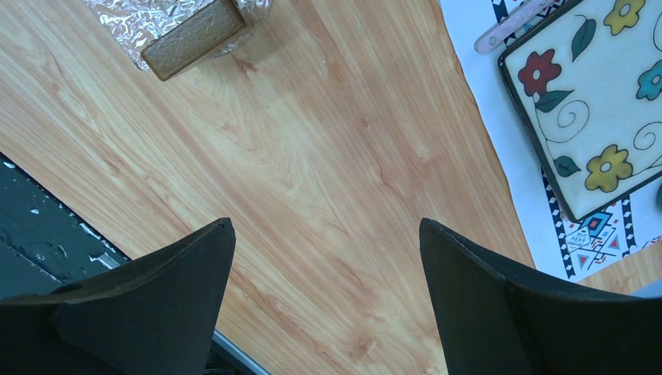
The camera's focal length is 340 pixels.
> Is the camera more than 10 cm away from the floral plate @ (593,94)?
yes
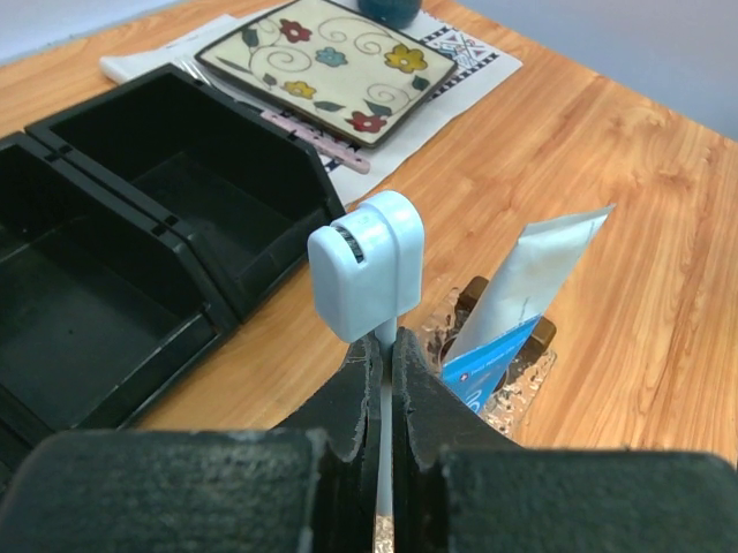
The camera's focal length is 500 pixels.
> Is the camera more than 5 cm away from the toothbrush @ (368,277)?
yes
